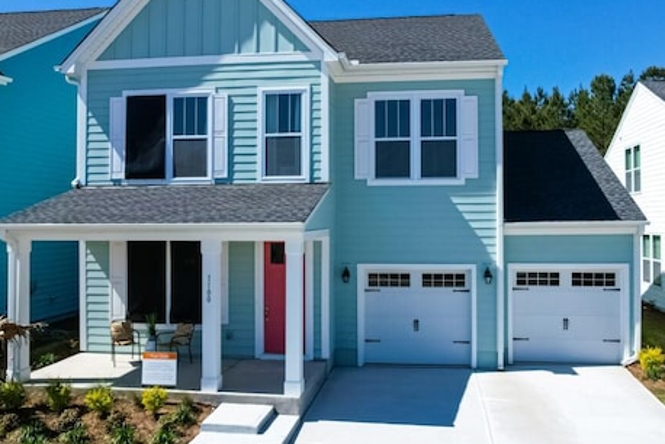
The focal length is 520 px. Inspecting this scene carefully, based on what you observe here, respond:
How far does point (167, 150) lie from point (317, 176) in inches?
127

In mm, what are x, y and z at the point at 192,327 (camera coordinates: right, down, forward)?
(-2786, 2097, 10630)

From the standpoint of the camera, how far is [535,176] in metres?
12.3

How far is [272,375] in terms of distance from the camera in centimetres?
973

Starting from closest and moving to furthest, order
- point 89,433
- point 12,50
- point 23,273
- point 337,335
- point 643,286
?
point 89,433, point 23,273, point 337,335, point 12,50, point 643,286

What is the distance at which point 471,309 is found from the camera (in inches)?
434

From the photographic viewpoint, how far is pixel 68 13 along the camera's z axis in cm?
1670

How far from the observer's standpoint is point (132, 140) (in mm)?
11161

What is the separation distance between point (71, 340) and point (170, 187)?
518 cm

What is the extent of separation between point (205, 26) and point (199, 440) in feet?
25.5

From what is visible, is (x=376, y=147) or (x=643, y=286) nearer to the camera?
(x=376, y=147)

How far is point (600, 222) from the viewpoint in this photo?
10484 millimetres

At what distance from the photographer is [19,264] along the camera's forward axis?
9.57m

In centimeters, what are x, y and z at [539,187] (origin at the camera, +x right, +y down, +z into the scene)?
(479, -79, 1184)

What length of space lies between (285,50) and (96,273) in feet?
20.5

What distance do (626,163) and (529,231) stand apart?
10098 mm

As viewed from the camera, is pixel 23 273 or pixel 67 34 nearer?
pixel 23 273

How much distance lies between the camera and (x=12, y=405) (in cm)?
848

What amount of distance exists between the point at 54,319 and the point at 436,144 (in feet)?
38.5

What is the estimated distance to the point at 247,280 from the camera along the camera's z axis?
10.9 metres

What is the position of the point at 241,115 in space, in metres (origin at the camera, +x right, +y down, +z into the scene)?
(-1.84, -2.19, 10.72)

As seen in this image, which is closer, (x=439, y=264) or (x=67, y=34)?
(x=439, y=264)

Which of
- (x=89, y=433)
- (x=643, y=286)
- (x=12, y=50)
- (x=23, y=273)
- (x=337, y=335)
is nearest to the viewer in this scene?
(x=89, y=433)
